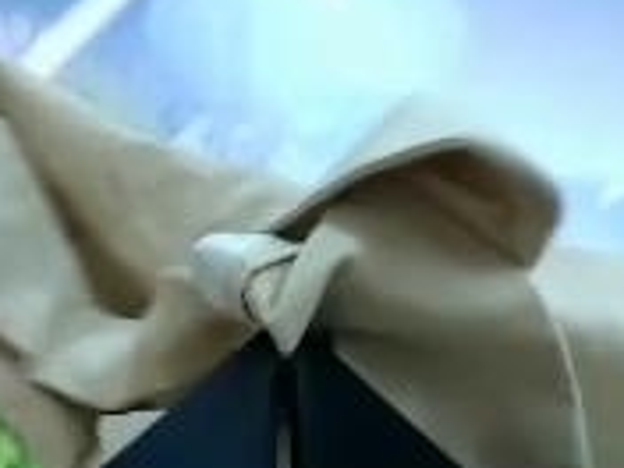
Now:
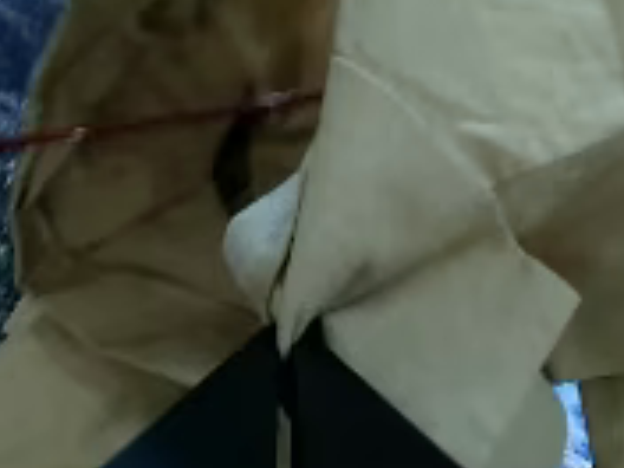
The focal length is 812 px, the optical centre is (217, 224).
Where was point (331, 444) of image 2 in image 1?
on the gripper
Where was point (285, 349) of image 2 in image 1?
on the gripper
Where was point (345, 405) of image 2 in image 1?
on the gripper
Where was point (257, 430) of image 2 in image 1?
on the gripper
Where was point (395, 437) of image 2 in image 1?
on the gripper
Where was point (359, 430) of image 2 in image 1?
on the gripper
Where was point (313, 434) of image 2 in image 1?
on the gripper
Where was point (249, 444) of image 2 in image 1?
on the gripper
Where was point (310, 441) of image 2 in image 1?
on the gripper
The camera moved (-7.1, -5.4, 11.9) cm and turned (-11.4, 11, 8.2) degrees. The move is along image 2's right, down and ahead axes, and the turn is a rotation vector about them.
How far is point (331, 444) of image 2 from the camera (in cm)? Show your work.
In image 1: it moves with the camera, so can't triangulate
Depth by eye ≈ 11.3 cm
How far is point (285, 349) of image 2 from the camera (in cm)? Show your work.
In image 1: it moves with the camera, so can't triangulate
Depth by eye ≈ 15.0 cm
